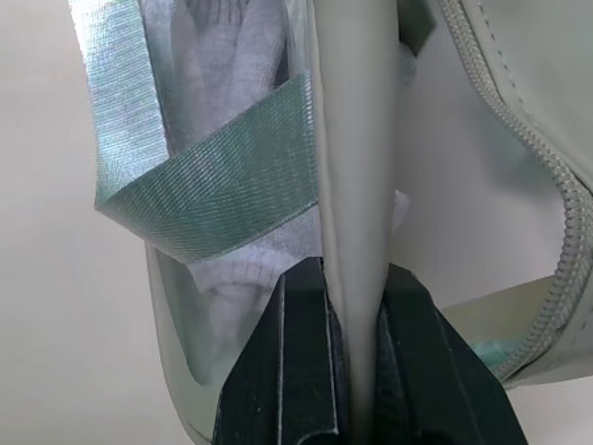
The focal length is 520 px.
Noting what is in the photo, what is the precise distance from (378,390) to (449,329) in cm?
1.2

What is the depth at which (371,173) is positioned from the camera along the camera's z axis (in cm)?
7.4

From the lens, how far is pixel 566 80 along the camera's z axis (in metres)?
0.095

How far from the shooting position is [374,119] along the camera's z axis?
7.5 centimetres

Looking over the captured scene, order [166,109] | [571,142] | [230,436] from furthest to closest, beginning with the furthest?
[166,109] → [571,142] → [230,436]

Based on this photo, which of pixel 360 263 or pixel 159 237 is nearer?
pixel 360 263

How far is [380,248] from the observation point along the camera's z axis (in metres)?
0.073

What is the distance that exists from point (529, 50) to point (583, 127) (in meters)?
0.017

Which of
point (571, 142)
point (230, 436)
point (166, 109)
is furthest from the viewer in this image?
point (166, 109)

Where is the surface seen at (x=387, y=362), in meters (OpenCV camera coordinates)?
(0.012, 0.018, 0.066)

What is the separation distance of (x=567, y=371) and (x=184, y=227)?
0.080 m

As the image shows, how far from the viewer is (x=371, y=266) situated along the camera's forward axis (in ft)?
0.237

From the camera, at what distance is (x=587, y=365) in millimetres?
93

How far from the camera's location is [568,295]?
0.080 metres

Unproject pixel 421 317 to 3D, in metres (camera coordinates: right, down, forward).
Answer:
(0.017, 0.013, 0.069)

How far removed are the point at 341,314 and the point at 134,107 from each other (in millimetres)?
98

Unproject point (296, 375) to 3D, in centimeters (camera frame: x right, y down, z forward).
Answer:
(0.0, 1.8, 6.1)

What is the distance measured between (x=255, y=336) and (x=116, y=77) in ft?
0.351

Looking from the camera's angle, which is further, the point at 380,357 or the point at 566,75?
the point at 566,75

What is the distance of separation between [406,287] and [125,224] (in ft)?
0.242

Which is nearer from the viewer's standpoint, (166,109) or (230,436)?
(230,436)

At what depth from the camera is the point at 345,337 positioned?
7.0 cm

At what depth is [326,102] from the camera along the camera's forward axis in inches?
2.99
